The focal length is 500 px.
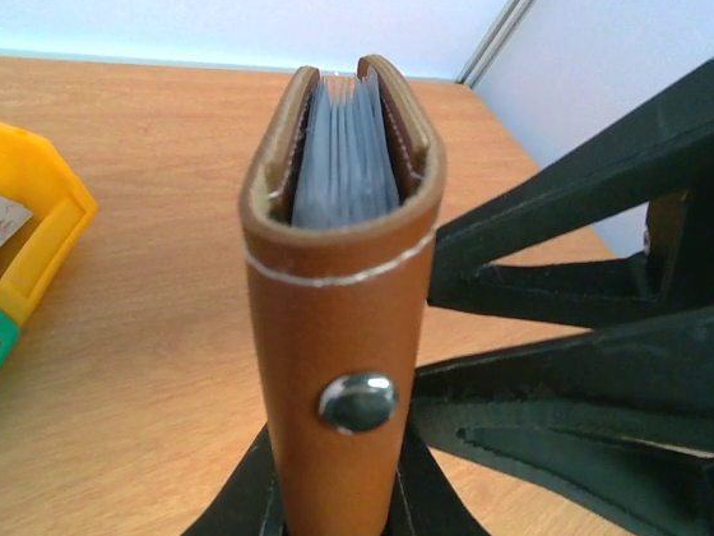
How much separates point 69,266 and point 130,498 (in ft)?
0.599

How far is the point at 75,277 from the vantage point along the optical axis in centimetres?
37.6

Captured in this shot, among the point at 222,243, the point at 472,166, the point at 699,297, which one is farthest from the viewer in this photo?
the point at 472,166

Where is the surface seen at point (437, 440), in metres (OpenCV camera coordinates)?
(0.016, 0.034, 0.099)

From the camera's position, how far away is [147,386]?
0.350 meters

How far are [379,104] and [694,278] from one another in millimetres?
85

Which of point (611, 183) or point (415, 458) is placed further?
point (611, 183)

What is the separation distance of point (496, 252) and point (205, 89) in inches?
21.87

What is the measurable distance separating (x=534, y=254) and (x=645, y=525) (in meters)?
0.608

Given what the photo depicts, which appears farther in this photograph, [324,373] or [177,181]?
[177,181]

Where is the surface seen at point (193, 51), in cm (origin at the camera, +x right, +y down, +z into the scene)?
(-20.7, -27.4, 61.8)

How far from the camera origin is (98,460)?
31.0 cm

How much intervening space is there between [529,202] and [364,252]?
0.076 m

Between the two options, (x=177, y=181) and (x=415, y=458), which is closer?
(x=415, y=458)

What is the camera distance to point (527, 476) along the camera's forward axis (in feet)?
0.319

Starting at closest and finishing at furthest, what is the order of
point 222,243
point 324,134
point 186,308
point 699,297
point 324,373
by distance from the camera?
point 324,373 < point 324,134 < point 699,297 < point 186,308 < point 222,243

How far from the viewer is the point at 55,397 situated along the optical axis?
0.320m

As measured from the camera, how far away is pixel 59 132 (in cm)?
45.2

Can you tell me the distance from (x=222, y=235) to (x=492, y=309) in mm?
373

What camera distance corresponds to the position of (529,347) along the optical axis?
0.269 feet

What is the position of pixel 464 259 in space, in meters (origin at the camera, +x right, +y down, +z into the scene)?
(0.024, -0.002, 0.114)

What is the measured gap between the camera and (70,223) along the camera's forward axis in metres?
0.360

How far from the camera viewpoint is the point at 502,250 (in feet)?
0.364
